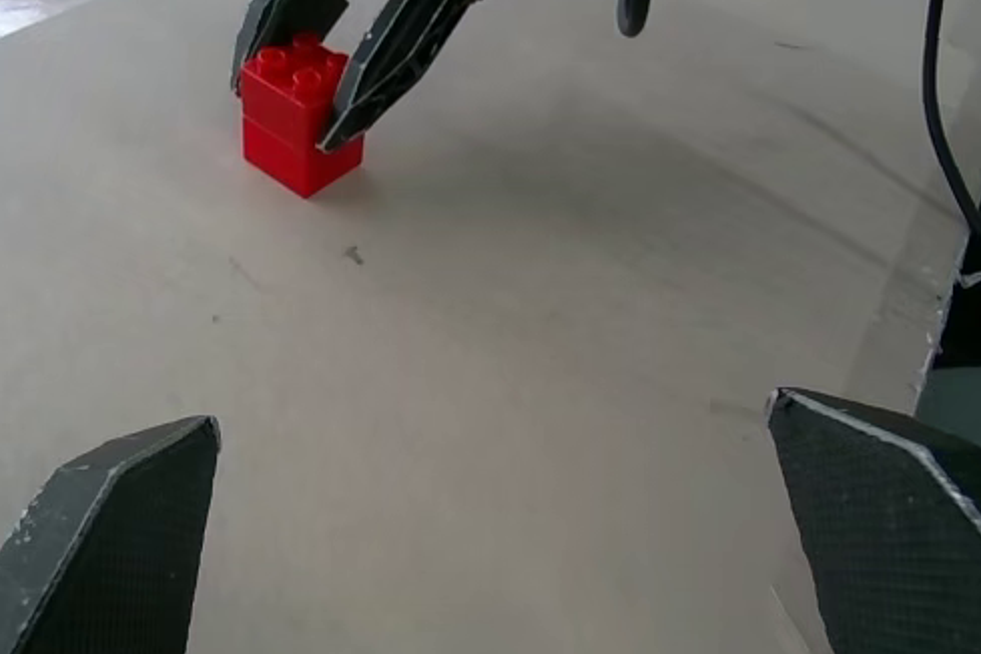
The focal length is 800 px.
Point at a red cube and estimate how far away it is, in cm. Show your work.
Location: (297, 109)
Edges: (285, 45), (311, 195)
Size in the image = √((311 - 285)² + (195 - 45)²) = 152 px
Physical size ≈ 5.1 cm
Distance from the camera = focal length · physical size / size in the image = 800 · 5.1 / 152 = 26.8 cm
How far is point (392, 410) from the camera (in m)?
0.213
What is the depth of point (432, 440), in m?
0.209
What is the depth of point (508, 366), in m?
0.230
